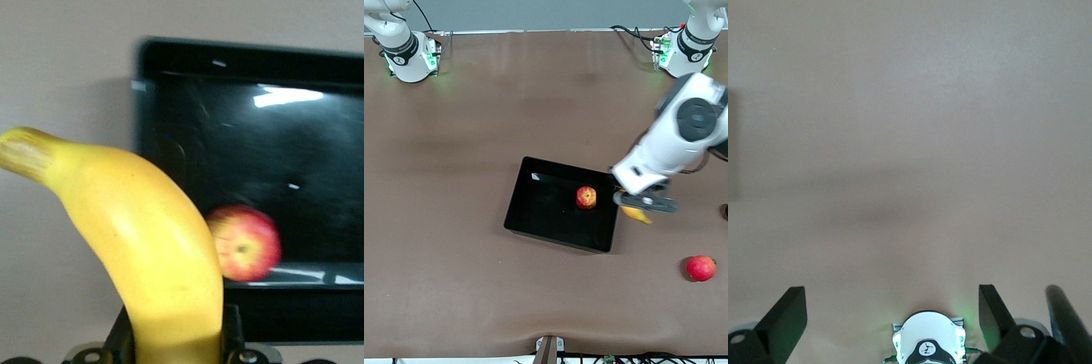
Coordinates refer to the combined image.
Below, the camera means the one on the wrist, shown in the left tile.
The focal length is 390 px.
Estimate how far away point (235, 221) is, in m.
0.358
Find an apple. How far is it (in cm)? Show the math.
Pixel: (246, 242)
Endpoints: (235, 204), (258, 280)
Span in pixels = √((258 - 235)² + (280 - 204)²) = 79 px
Actual span ≈ 7.5 cm
Depth = focal length × actual span / span in pixels = 390 × 7.5 / 79 = 37.0 cm
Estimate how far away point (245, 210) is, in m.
0.376
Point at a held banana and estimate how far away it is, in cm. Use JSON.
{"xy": [146, 270], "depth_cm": 13.2}
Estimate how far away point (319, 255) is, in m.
0.421
